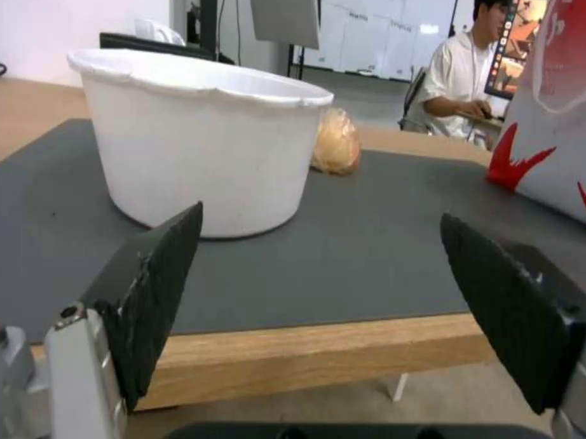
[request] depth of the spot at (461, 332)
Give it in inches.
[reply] around 9.7 in
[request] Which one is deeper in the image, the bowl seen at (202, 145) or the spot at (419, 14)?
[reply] the spot at (419, 14)
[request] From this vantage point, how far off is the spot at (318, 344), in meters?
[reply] around 0.216 m
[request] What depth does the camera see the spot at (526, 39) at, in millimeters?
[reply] around 1333 mm
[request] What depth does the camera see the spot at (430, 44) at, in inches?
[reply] around 122.8 in
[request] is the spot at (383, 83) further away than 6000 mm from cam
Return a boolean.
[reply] false
